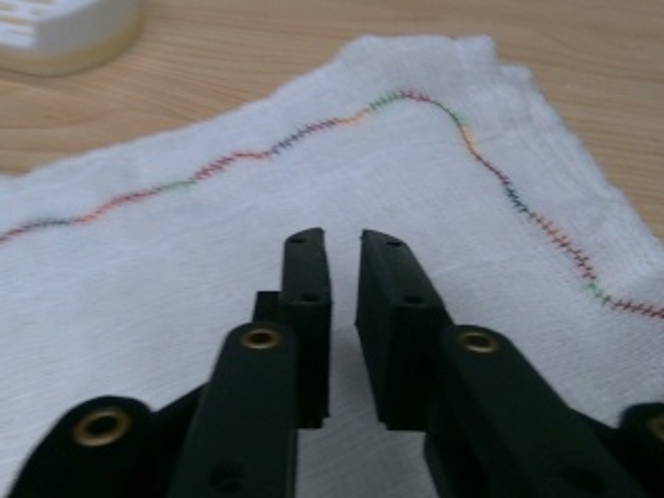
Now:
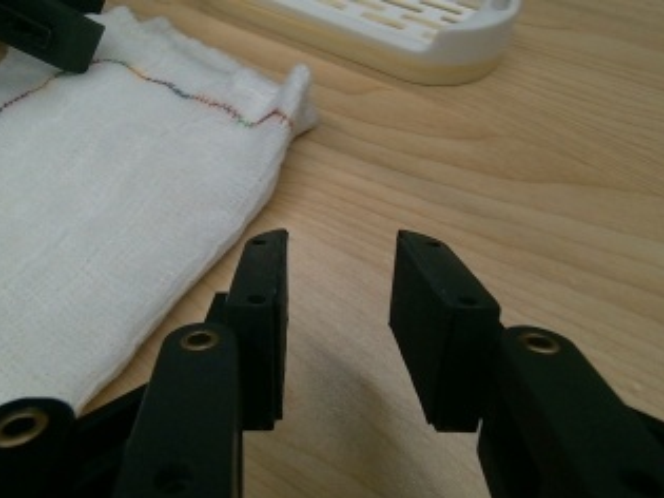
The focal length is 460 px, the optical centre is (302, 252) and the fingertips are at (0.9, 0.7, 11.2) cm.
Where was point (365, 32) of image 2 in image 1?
out of view
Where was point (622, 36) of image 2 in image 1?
out of view
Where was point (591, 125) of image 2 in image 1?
[206, 81]
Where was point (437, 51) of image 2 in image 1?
[45, 42]
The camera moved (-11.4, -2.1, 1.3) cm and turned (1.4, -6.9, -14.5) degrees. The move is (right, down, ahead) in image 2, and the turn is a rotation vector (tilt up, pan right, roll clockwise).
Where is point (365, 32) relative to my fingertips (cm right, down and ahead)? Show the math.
Match in image 1: out of view, so can't triangulate
Depth ≈ 20.1 cm
Right of the camera = (x − centre x) × depth / focal length = (365 − 302) × 20.1 / 460 = 2.8 cm
Down from the camera = (y − centre y) × depth / focal length = (32 − 252) × 20.1 / 460 = -9.6 cm
Offset = (right, down, depth) − fingertips = (2.8, -9.6, 20.1) − (0.9, 0.7, 11.2) = (1.9, -10.3, 8.9) cm
Would closing now pinch that exact spot? no
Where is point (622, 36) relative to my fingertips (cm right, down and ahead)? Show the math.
Match in image 1: out of view, so can't triangulate
Depth ≈ 22.0 cm
Right of the camera ≈ 15.5 cm
Down from the camera ≈ -10.4 cm
Offset = (right, down, depth) − fingertips = (15.5, -10.4, 22.0) − (0.9, 0.7, 11.2) = (14.6, -11.1, 10.8) cm
Would closing now pinch that exact spot? no
